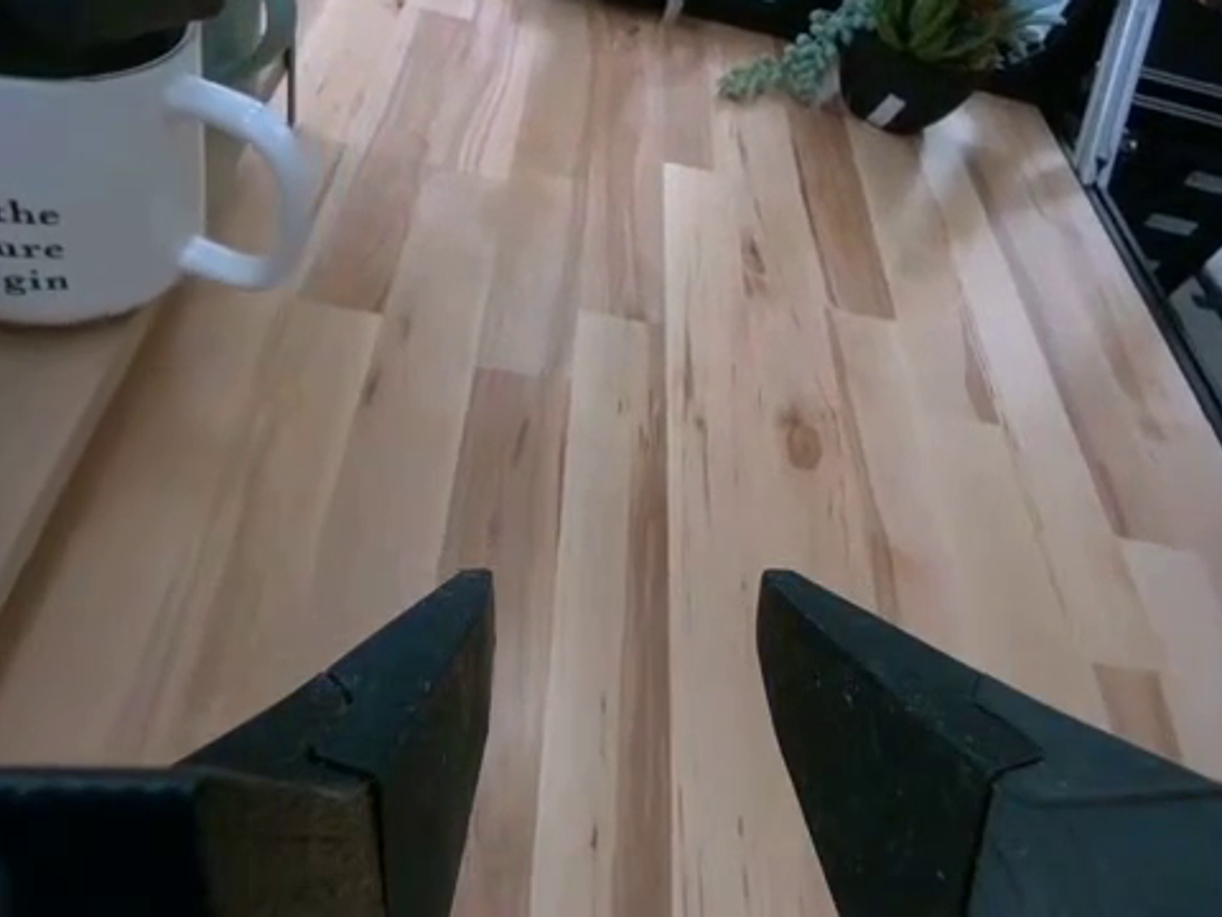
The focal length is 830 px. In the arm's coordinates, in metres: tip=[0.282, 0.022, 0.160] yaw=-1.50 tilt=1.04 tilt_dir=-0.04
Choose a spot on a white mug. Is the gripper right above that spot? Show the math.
White mug: pixel (24, 182)
Going straight down, the gripper lands at: (491, 895)
Offset right in the image ≈ -0.147 m
Offset up in the image ≈ 0.141 m
Image right, in the arm's axes = (cos(yaw), sin(yaw)) = (cos(-1.50), sin(-1.50)) = (0.071, -0.997)
Image up, in the arm's axes = (-sin(yaw), cos(yaw)) = (0.997, 0.071)
Move = offset right × image right + offset up × image up = -0.147 × (0.071, -0.997) + 0.141 × (0.997, 0.071) = (0.130, 0.157) m
Target = tip + move = (0.282, 0.022) + (0.130, 0.157) = (0.412, 0.179) m
Distance to move = √(0.130² + 0.157²) = 0.204 m
Lined up (within 0.02 m)? 0.204 ≥ 0.02, so no
